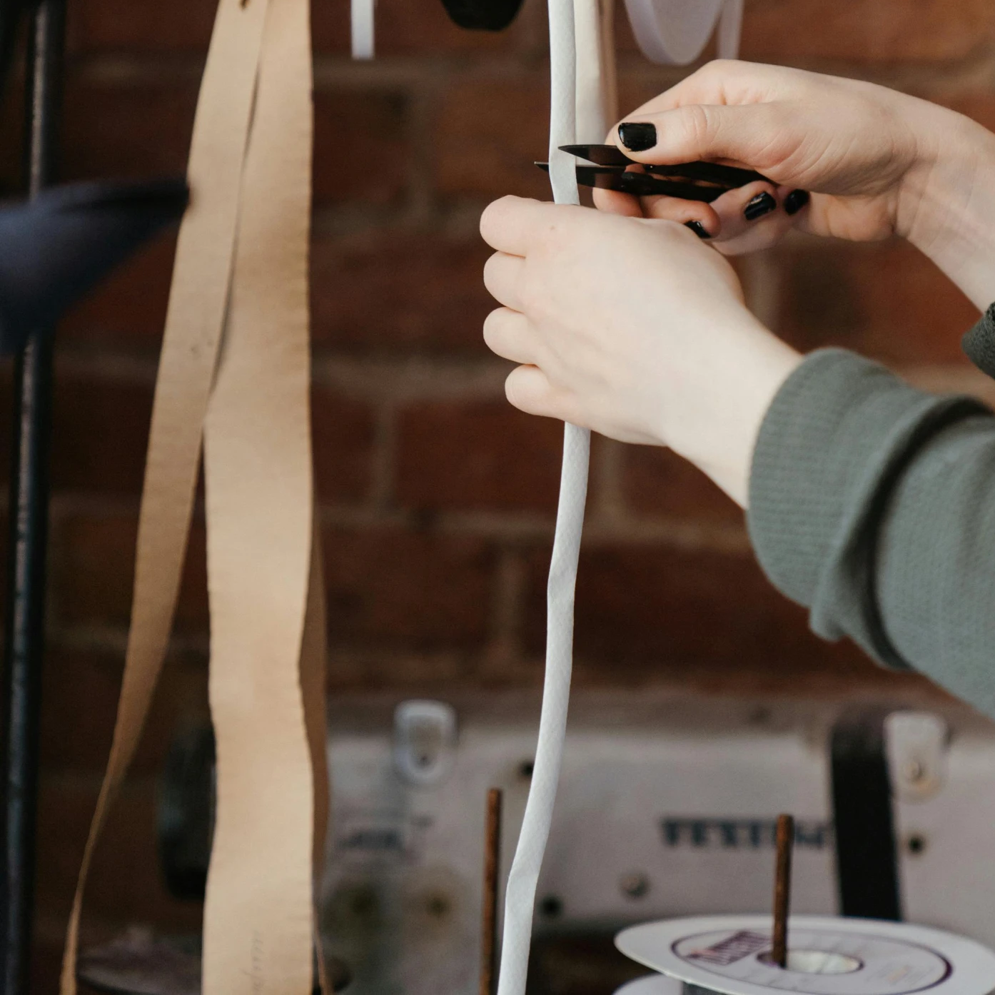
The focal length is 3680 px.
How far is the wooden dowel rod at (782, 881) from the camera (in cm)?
175.9
